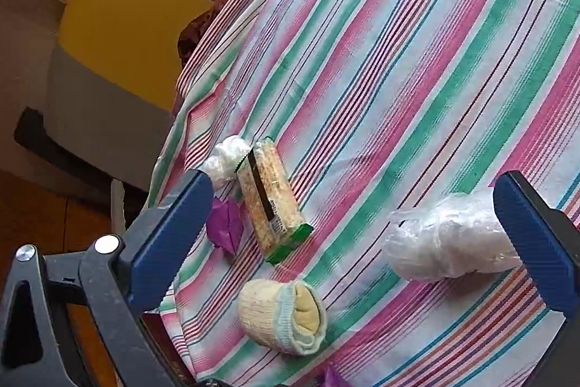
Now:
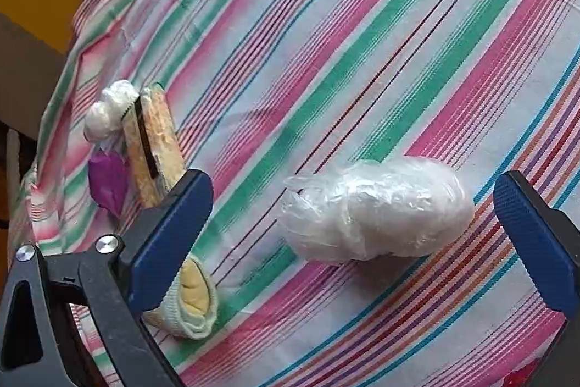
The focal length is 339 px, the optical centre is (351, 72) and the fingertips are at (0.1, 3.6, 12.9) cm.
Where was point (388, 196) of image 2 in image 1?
[471, 222]
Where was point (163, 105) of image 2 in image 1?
[275, 156]
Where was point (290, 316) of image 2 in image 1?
[391, 332]
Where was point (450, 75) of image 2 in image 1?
[523, 111]
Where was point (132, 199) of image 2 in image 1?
[248, 239]
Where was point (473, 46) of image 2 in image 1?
[541, 82]
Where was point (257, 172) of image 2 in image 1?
[363, 210]
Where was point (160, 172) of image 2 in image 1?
[276, 214]
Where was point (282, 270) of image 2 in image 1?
[386, 292]
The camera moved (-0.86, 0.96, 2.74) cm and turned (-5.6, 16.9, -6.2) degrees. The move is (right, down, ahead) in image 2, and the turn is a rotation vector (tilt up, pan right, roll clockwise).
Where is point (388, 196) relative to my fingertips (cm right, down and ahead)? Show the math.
Same point in image 1: (471, 222)
Lens distortion: too large to triangulate
Estimated depth ~ 11.1 cm
Right of the camera ~ 1.3 cm
Down from the camera ~ 4.3 cm
Offset = (right, down, depth) - fingertips = (1.3, 4.3, 11.1) - (0.1, 3.6, 12.9) = (1.2, 0.7, -1.8) cm
Would the fingertips close on that exact spot? yes
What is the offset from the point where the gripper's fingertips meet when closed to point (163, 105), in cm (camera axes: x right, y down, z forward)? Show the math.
Same point in image 1: (275, 156)
Lens distortion: too large to triangulate
Estimated depth ~ 23.3 cm
Right of the camera ~ -14.6 cm
Down from the camera ~ 2.5 cm
Offset = (right, down, depth) - fingertips = (-14.6, 2.5, 23.3) - (0.1, 3.6, 12.9) = (-14.7, -1.1, 10.4) cm
Would the fingertips close on that exact spot? no
